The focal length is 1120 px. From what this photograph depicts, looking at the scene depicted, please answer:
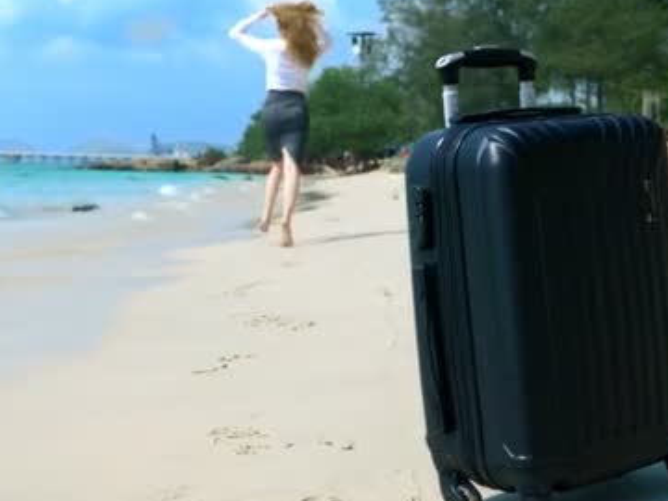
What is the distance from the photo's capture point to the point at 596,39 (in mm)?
38121

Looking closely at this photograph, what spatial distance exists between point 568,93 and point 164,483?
48.0 meters

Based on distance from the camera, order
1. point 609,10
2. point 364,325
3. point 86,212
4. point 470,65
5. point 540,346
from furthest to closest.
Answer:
point 609,10
point 86,212
point 364,325
point 470,65
point 540,346

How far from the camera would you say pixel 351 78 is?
7942cm

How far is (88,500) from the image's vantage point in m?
2.40

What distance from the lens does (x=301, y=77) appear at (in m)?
7.92

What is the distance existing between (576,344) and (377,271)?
394cm

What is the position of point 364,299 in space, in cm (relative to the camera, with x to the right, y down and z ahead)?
(13, 22, 495)

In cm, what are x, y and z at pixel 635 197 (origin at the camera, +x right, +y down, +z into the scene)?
(55, -10, 206)

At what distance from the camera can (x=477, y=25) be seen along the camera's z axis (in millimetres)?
51530

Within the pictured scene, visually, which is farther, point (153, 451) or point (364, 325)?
point (364, 325)

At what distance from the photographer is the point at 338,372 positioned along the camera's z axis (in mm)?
3511

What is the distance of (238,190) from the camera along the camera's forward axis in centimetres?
3129

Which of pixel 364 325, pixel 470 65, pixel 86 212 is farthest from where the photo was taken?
pixel 86 212

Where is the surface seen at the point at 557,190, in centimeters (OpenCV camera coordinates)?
(39, -10, 195)

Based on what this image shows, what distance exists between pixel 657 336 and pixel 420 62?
53149 millimetres

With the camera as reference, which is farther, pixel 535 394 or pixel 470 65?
pixel 470 65

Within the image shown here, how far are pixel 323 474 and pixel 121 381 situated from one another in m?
1.38

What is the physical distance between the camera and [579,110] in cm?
215

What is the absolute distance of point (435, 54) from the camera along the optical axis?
52504 mm

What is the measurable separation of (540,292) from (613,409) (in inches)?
11.2

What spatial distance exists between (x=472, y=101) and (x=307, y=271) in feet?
145
